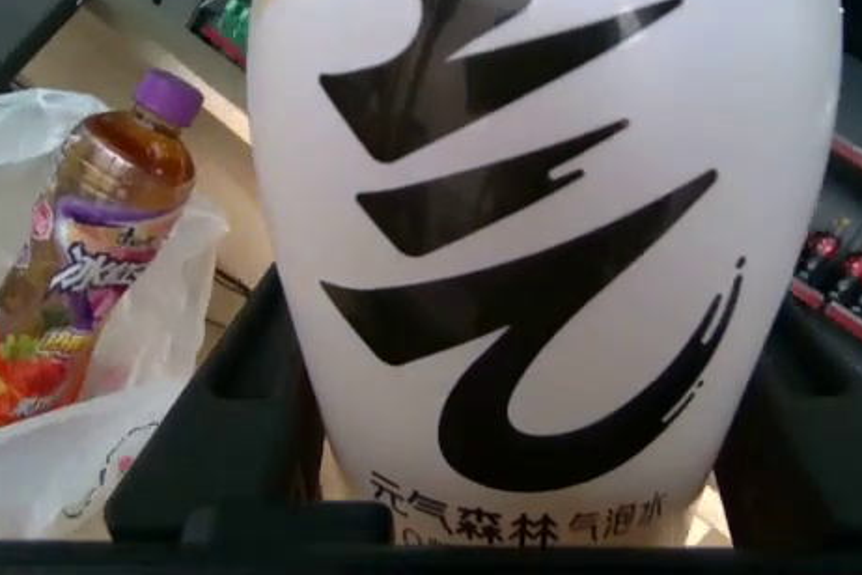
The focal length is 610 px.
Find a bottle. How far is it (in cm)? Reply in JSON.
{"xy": [542, 221], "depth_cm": 5.9}
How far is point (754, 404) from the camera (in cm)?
8.1
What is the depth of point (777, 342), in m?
0.089
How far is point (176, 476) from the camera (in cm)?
6.8
